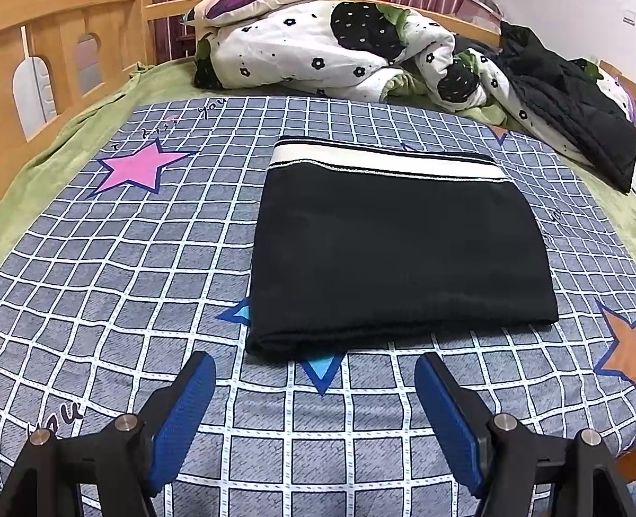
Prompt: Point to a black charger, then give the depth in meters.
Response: Not found.

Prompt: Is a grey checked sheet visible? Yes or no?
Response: Yes.

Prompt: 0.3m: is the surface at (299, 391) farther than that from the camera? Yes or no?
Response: No.

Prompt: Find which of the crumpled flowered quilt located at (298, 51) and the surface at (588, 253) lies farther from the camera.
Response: The crumpled flowered quilt located at (298, 51).

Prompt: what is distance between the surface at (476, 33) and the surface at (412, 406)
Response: 1.266m.

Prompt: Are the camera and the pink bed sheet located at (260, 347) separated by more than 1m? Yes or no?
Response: Not in this picture.

